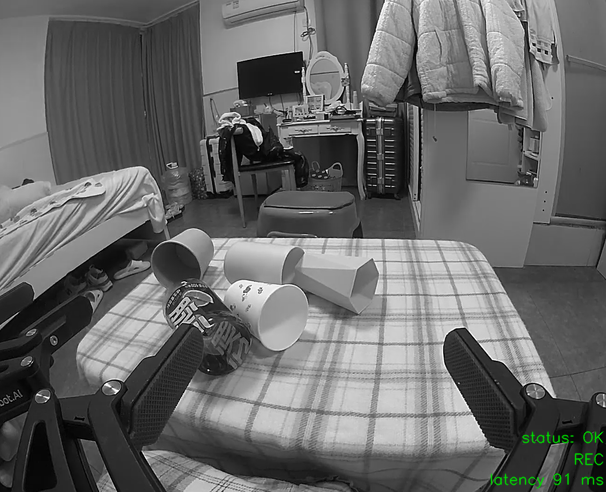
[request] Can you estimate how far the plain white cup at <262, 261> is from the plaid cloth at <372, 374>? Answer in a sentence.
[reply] I get 197 mm.
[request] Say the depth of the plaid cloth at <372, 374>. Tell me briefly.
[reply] Looks like 256 mm.
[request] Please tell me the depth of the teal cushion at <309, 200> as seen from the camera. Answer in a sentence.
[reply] It's 966 mm away.
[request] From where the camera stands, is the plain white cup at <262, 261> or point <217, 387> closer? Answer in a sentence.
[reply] Point <217, 387> is nearer the lens.
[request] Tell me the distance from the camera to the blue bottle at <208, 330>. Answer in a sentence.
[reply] It's 247 mm away.
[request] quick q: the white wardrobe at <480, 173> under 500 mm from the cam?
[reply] No.
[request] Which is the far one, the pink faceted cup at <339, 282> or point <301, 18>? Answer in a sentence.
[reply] Point <301, 18>, it's more distant.
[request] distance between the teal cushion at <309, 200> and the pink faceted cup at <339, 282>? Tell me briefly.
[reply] Around 662 mm.
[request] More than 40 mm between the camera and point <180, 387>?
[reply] Yes.
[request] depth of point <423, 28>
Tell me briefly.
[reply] Roughly 761 mm from the viewpoint.
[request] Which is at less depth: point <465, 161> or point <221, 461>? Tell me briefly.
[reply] Point <221, 461>, by the look of it.
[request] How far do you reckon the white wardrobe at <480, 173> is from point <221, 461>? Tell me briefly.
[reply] Close to 1455 mm.
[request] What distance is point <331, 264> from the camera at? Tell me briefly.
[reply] About 354 mm.
